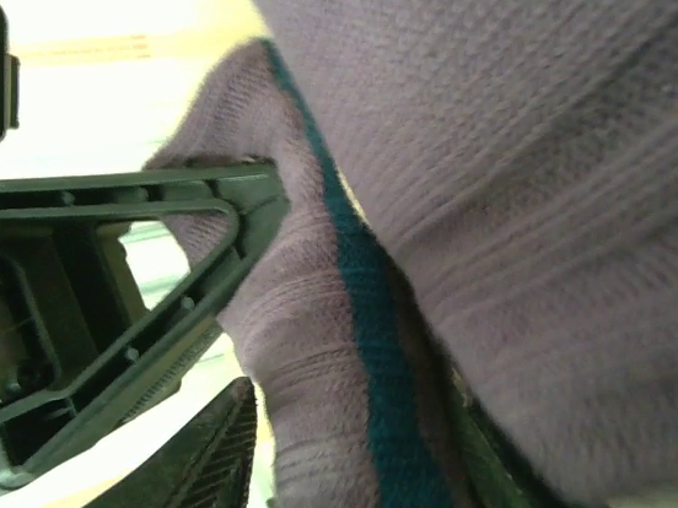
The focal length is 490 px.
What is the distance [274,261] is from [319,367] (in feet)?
0.071

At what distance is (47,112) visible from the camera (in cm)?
55.9

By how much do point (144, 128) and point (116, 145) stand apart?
3.9 cm

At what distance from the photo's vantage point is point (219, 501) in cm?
7.8

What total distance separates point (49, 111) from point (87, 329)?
1.815 ft

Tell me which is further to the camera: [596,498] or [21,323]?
[21,323]

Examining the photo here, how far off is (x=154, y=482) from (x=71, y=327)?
6.2cm

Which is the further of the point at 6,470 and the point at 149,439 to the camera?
the point at 149,439

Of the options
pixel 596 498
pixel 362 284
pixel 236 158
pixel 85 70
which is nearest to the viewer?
pixel 596 498

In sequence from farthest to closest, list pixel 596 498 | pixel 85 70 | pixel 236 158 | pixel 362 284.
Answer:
pixel 85 70 > pixel 236 158 > pixel 362 284 > pixel 596 498

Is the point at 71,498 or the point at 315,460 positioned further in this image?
the point at 71,498

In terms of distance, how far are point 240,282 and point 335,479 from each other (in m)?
0.044

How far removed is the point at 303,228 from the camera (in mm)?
87

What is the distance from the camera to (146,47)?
23.20 inches

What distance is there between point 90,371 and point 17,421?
0.058 ft

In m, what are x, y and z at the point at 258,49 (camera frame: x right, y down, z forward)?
(-0.016, -0.041, 0.095)

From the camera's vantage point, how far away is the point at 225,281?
10.0cm

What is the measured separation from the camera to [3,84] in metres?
0.135

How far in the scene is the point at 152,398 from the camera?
127 millimetres

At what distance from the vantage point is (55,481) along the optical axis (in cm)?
57.4

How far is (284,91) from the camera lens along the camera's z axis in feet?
0.307

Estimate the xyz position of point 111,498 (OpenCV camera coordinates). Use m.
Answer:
(-0.028, 0.030, 0.061)

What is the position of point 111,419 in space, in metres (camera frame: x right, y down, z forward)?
(-0.051, 0.037, 0.109)
